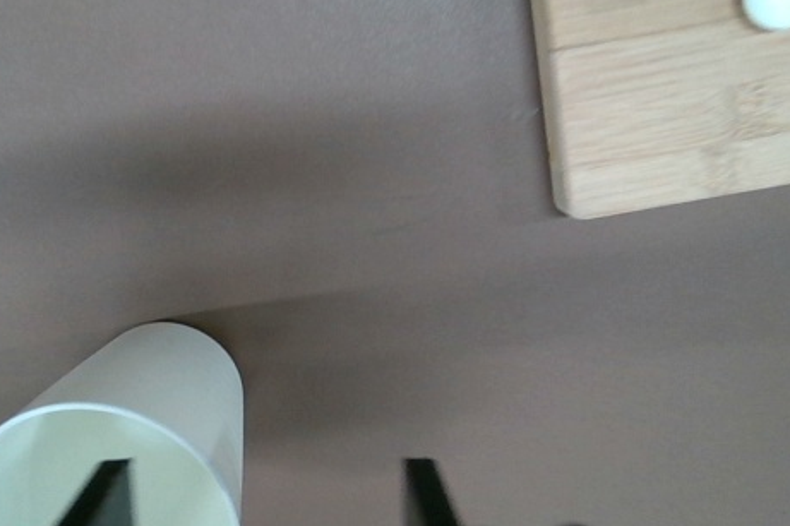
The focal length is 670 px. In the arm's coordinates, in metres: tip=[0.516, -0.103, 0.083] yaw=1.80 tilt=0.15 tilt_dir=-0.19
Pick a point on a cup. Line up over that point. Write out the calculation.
Cup: at (156, 401)
Spot straight below the gripper: (289, 345)
Gap right in the image ≈ -0.031 m
Gap up in the image ≈ 0.013 m (as if seen from straight overhead; perspective puts the point's pixel below the landing spot)
Image right, in the arm's axes = (cos(yaw), sin(yaw)) = (cos(1.80), sin(1.80)) = (-0.227, 0.974)
Image up, in the arm's axes = (-sin(yaw), cos(yaw)) = (-0.974, -0.227)
Move = gap right · image right + gap up · image up = -0.031 · (-0.227, 0.974) + 0.013 · (-0.974, -0.227) = (-0.006, -0.033) m
Goal = tip + move = (0.516, -0.103) + (-0.006, -0.033) = (0.510, -0.136) m
Length of the move = √((-0.006)² + (-0.033)²) = 0.034 m
Lined up before the move (within 0.02 m)? 0.034 ≥ 0.02, so no
